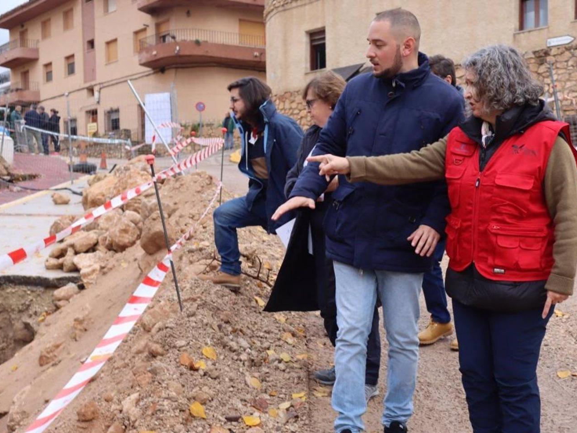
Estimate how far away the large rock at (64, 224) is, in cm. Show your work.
Opposite edges: (49, 234), (76, 216)
Physical span ≈ 43.7 cm
Apparent span = √((76 - 49)² + (234 - 216)²) = 32 px
Focal length ≈ 700 px
Depth = focal length × physical span / apparent span = 700 × 43.7 / 32 = 955.9 cm
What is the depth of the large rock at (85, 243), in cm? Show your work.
Opposite edges: (74, 250), (98, 234)
Physical span ≈ 36.5 cm
Apparent span = √((98 - 74)² + (250 - 234)²) = 29 px
Depth = focal length × physical span / apparent span = 700 × 36.5 / 29 = 881.0 cm
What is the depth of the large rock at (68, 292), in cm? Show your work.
Opposite edges: (53, 299), (78, 287)
Physical span ≈ 33.0 cm
Apparent span = √((78 - 53)² + (299 - 287)²) = 28 px
Depth = focal length × physical span / apparent span = 700 × 33.0 / 28 = 825.0 cm
